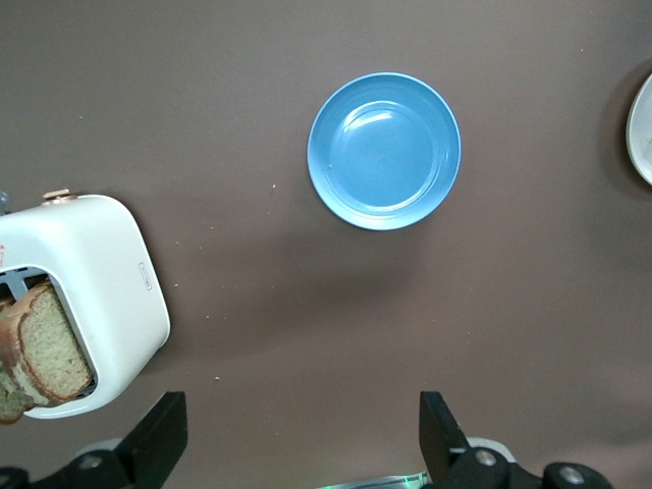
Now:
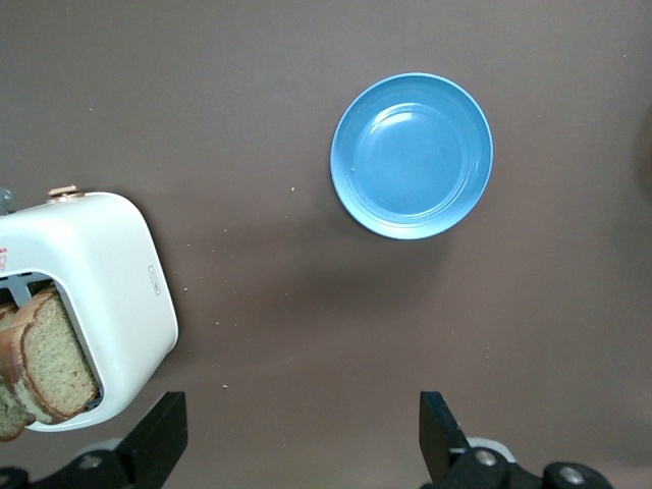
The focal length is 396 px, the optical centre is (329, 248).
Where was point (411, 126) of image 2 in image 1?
[383, 123]
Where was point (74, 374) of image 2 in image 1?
[69, 361]
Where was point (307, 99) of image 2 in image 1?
[283, 101]
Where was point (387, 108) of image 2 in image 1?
[359, 106]
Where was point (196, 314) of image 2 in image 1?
[187, 308]
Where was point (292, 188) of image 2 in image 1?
[274, 186]
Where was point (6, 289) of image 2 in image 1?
[5, 284]
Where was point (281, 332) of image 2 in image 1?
[269, 324]
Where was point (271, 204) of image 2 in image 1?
[254, 201]
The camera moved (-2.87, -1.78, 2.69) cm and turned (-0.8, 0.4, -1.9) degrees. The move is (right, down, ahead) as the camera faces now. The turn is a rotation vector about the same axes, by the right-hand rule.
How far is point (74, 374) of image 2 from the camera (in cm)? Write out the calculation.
Same point in image 1: (69, 361)
Lens distortion: small
Corrected for the turn = (69, 361) rotated by (0.8, -0.4, 1.9) degrees = (62, 347)
Parallax in y = 347 - 374 = -27 px
Pixels from centre = 347 - 248 = 99 px
Depth = (focal length × move down - pixels from centre × move ahead) / parallax = (396 × (-1.78) - 99 × 2.69) / (-27) = (-704.88 - 266.31) / (-27) = -971.19 / (-27) = 36.0 cm
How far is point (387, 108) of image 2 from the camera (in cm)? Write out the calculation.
Same point in image 1: (359, 106)
Lens distortion: small
Corrected for the turn = (359, 106) rotated by (0.8, -0.4, 1.9) degrees = (361, 101)
Parallax in x = 361 - 387 = -26 px
Pixels from centre = 361 - 329 = 32 px
Depth = (focal length × move right - pixels from centre × move ahead) / parallax = (396 × (-2.87) - 32 × 2.69) / (-26) = (-1136.52 - 86.08) / (-26) = -1222.6 / (-26) = 47.0 cm
